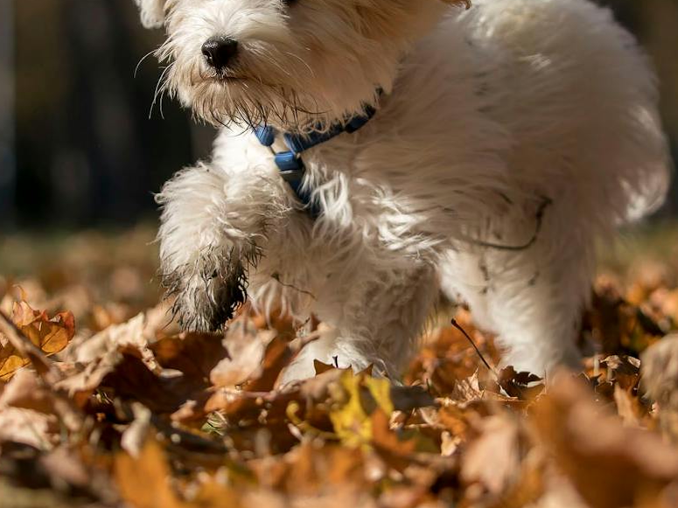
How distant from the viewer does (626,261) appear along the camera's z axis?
859 centimetres

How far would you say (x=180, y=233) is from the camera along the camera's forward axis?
3680mm

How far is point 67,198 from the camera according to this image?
2804 centimetres

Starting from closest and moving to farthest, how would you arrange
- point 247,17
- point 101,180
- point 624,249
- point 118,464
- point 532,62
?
point 118,464 → point 247,17 → point 532,62 → point 624,249 → point 101,180

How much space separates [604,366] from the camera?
3.53m

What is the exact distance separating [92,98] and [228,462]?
20.0 metres

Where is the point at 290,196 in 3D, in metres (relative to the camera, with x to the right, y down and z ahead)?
(-0.14, -0.16, 3.76)

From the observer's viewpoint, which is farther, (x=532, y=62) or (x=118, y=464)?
(x=532, y=62)

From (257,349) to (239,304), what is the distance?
2.41ft

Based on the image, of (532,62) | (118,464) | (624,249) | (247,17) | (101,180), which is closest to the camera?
(118,464)

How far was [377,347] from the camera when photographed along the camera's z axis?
143 inches

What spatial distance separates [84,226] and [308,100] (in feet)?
46.5

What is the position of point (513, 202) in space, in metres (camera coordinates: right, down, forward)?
(0.57, -0.17, 4.37)

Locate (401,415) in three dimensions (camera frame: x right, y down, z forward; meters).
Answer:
(0.14, 0.35, 2.89)

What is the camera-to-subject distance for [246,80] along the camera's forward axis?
12.0 ft

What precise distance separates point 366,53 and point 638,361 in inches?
44.7

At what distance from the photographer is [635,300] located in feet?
17.2

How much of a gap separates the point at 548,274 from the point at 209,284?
1435 millimetres

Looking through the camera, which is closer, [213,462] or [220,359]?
[213,462]

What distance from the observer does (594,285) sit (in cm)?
490

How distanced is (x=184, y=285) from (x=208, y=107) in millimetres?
518

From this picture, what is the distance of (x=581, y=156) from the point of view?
14.9 feet

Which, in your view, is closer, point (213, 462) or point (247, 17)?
point (213, 462)
